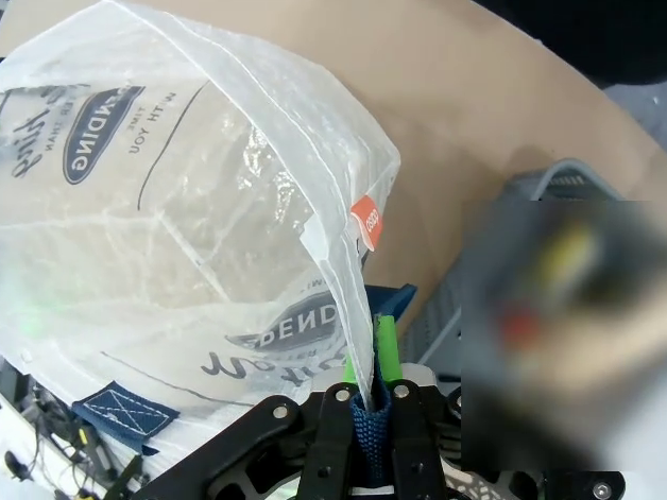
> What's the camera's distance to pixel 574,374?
About 0.077m.
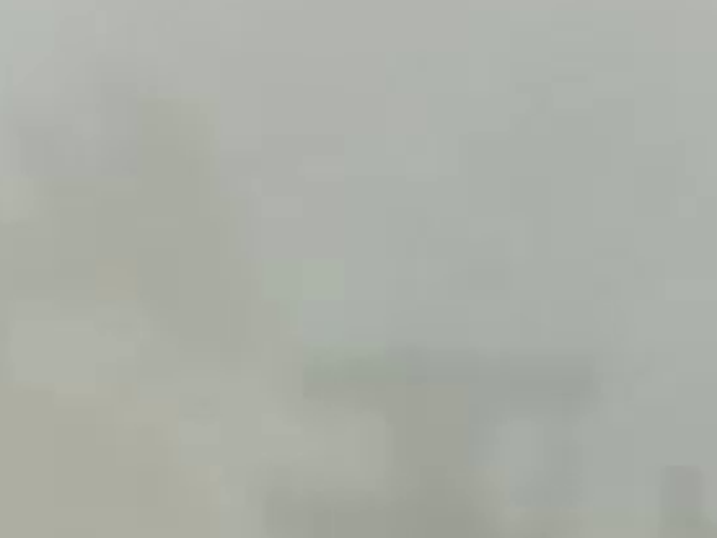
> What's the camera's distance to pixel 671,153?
About 0.265m.
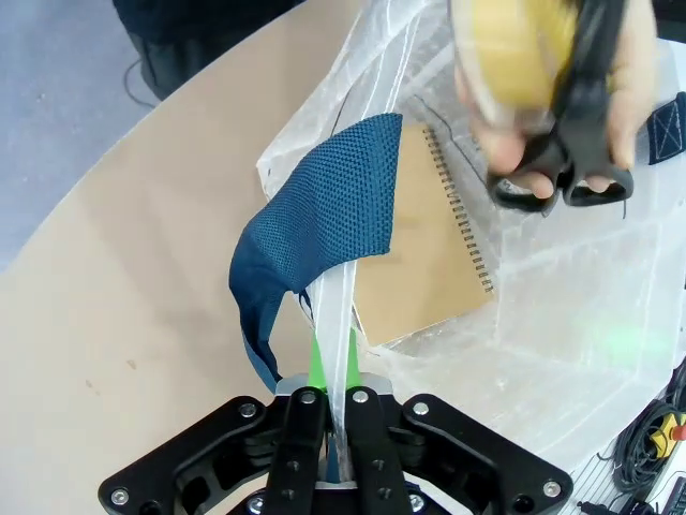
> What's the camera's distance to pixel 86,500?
About 0.317m.
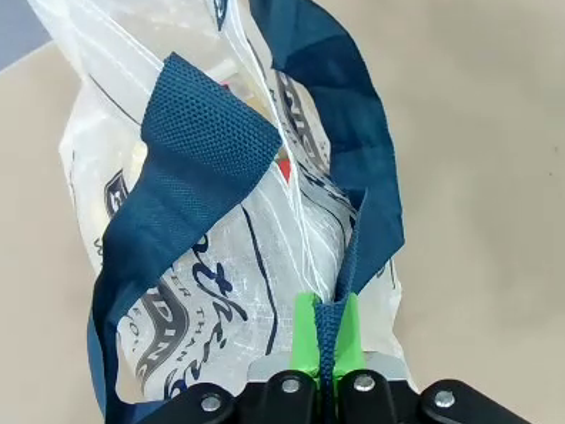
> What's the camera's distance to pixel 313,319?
About 0.139m.
